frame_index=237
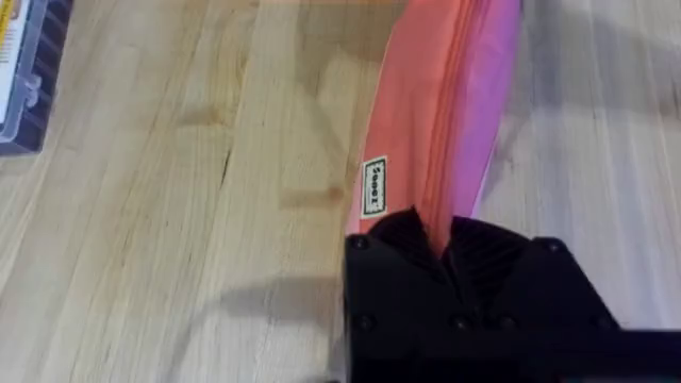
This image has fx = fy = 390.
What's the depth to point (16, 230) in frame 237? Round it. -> 28cm
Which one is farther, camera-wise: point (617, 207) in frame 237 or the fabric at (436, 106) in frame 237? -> point (617, 207) in frame 237
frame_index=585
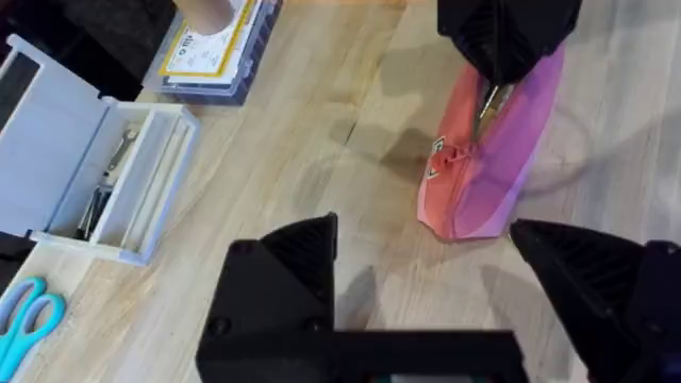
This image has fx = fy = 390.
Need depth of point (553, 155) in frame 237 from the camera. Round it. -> 29cm
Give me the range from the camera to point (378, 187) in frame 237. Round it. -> 22cm
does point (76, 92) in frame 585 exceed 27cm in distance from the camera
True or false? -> true
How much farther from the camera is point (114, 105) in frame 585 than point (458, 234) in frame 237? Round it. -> 31cm
